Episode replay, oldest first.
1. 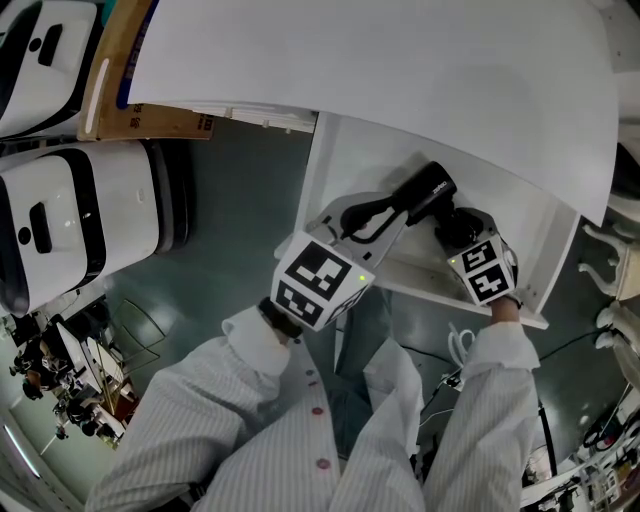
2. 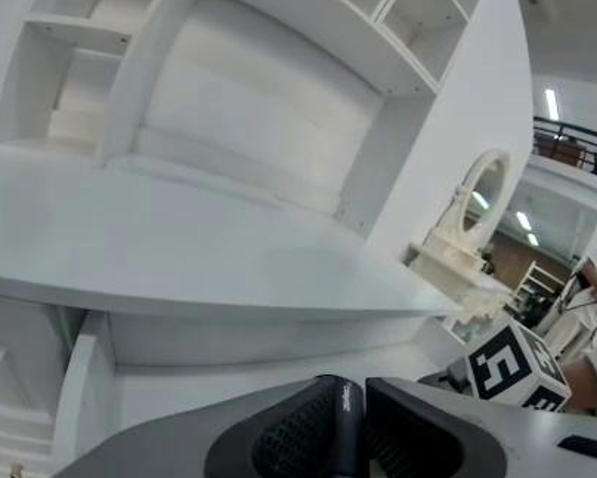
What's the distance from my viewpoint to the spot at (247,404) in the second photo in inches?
About 3.0 inches
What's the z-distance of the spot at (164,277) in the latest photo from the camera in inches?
About 6.6 inches
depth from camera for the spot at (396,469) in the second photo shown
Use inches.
About 2.2 inches
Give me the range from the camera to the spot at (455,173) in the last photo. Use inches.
About 42.3 inches
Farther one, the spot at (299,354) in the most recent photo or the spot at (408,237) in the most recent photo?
The spot at (408,237) in the most recent photo
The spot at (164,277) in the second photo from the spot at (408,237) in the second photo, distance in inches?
About 47.2 inches
